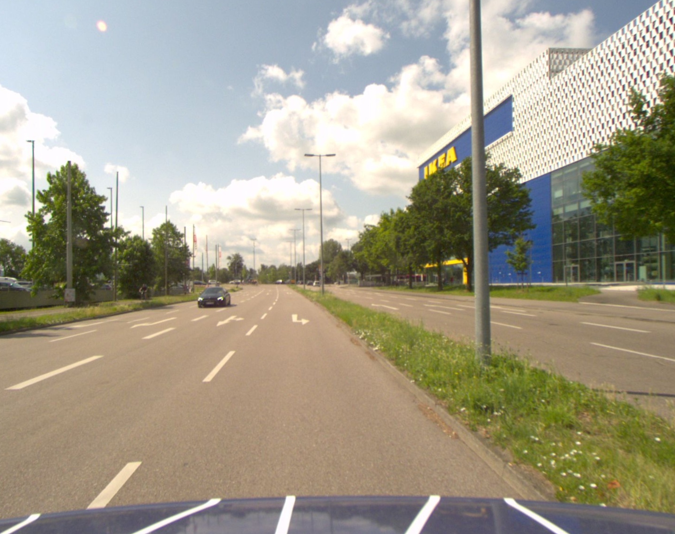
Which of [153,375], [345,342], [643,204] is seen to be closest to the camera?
[153,375]

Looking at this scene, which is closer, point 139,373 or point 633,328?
point 139,373

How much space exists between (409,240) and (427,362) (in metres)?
50.8

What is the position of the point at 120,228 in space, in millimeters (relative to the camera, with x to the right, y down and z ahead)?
(-16805, -2914, 31120)

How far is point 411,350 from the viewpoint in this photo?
26.7 ft

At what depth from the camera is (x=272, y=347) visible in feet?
35.3

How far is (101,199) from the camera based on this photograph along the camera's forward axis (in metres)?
28.7

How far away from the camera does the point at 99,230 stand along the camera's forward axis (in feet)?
103

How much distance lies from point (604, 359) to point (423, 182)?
44044mm

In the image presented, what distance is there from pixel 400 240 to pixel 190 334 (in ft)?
151

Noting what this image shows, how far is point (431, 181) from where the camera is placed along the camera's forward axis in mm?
55968

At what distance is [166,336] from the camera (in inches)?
511

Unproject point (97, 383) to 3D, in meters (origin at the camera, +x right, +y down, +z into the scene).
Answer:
(-4.17, 2.01, 6.84)

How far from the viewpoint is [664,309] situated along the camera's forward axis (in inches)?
900

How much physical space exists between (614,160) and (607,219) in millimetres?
3836

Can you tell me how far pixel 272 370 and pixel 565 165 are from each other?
61.3 metres

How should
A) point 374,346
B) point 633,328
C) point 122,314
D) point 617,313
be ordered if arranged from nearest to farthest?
point 374,346 < point 633,328 < point 617,313 < point 122,314

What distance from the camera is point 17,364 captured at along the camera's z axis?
8.59 m

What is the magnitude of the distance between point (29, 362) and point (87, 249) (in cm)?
2362

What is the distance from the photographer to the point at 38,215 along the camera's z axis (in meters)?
29.0

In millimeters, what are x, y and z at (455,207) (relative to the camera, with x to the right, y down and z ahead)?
(11499, -5867, 45156)

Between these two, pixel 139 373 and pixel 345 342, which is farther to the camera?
pixel 345 342

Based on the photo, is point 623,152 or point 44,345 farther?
point 623,152
